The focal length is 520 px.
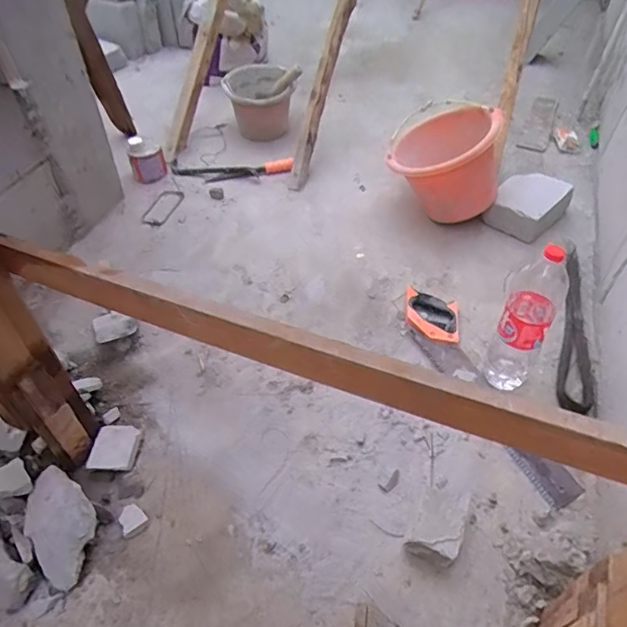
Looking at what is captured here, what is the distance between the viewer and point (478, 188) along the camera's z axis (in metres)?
1.227

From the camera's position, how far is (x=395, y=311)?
3.761 ft

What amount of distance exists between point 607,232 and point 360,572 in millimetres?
938

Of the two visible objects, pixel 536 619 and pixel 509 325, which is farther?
pixel 509 325

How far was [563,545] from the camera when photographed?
760mm

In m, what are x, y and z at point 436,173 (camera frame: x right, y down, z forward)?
(0.282, -0.320, 1.195)

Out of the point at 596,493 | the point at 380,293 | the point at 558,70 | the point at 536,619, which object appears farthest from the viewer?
the point at 558,70

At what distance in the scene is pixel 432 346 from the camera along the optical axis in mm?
1083

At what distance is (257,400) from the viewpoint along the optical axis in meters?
1.010

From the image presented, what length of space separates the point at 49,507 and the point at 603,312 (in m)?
1.091

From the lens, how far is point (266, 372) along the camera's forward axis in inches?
41.42

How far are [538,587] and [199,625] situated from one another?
0.495 metres

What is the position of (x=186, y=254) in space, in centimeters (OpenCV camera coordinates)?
(-31.1, -14.4, 128.0)

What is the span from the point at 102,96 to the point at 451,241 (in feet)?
3.060

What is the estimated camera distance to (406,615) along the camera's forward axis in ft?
2.507

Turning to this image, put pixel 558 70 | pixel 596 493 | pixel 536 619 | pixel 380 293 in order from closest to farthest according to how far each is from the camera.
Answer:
pixel 536 619 → pixel 596 493 → pixel 380 293 → pixel 558 70

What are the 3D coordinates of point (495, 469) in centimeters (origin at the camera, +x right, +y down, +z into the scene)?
(31.7, 27.2, 90.9)

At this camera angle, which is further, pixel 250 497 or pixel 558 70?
pixel 558 70

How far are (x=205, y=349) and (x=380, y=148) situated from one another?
81.6cm

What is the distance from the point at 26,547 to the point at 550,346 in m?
1.016

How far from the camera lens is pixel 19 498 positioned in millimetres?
831

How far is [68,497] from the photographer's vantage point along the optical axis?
0.784 meters

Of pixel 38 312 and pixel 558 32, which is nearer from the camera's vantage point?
pixel 38 312
